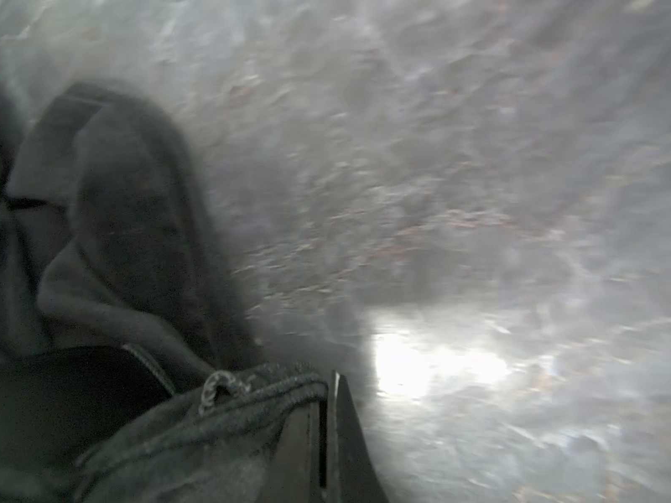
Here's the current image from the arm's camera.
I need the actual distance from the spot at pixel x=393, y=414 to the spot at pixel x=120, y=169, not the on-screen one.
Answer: approximately 15.9 cm
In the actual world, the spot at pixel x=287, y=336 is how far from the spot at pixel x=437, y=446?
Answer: approximately 8.0 cm
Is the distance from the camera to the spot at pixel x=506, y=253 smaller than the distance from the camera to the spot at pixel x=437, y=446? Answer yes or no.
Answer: yes
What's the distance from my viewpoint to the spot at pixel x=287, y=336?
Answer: approximately 13.4 cm
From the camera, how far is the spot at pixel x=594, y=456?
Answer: approximately 11.4 cm
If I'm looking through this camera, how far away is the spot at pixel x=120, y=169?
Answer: approximately 11.8 cm
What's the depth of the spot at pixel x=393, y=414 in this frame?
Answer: approximately 13.0 cm
